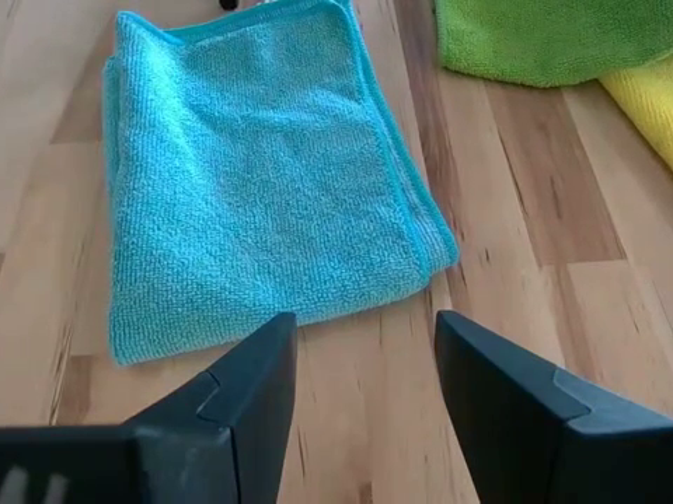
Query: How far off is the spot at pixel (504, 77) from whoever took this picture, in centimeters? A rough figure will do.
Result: 27 centimeters
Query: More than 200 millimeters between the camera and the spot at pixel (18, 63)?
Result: yes
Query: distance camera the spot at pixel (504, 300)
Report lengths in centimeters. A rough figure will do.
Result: 21 centimeters
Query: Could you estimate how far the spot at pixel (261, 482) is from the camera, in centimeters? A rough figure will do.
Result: 7 centimeters
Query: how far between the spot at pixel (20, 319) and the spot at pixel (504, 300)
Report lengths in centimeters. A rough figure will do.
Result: 23 centimeters
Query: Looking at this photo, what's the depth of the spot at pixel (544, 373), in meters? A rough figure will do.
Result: 0.07 meters
